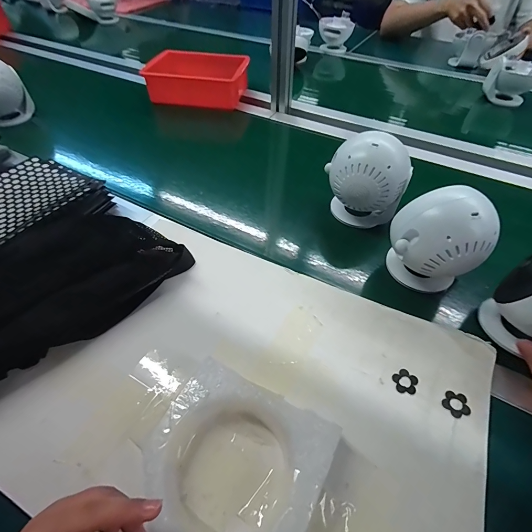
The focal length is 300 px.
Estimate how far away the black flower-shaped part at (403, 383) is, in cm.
33.1
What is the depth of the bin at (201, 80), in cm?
77.0
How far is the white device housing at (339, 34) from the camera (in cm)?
101.4
